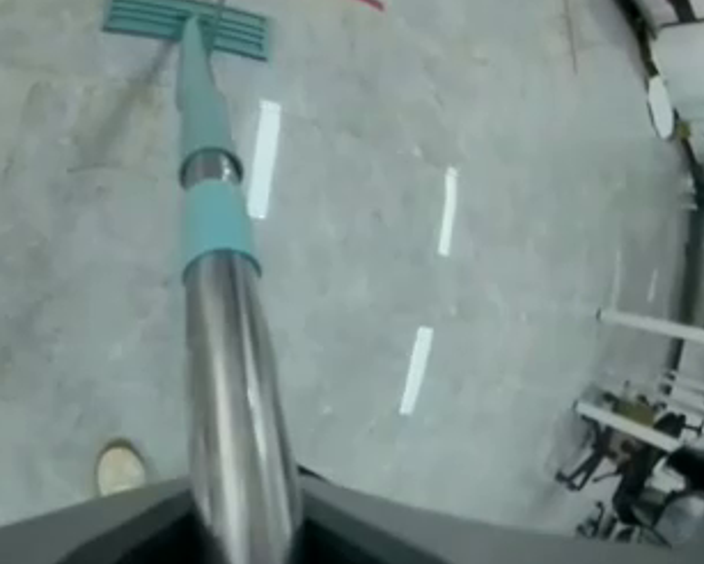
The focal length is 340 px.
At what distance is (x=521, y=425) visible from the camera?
53.74 inches

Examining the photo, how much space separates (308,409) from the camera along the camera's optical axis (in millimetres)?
770

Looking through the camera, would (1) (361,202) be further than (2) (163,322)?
Yes

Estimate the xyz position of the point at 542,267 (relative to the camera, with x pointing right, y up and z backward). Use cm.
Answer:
(69.0, 5.9, -127.5)

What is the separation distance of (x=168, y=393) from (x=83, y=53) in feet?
2.212

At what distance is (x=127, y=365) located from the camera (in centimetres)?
53.1

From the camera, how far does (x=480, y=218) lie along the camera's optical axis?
1041mm

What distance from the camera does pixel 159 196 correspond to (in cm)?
54.1

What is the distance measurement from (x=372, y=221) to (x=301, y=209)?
183 millimetres

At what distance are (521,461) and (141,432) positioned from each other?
1.549m

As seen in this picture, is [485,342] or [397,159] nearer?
[397,159]

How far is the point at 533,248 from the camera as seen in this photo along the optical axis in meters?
1.227

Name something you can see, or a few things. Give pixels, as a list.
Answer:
- mop handle (216,308)

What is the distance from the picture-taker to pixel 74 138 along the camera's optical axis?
1.439 feet

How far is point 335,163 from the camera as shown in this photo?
0.749 m

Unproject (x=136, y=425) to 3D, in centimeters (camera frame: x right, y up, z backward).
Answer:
(-41.0, -28.9, -54.9)

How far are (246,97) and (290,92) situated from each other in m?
0.098

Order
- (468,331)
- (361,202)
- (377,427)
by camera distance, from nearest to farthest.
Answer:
(361,202)
(377,427)
(468,331)
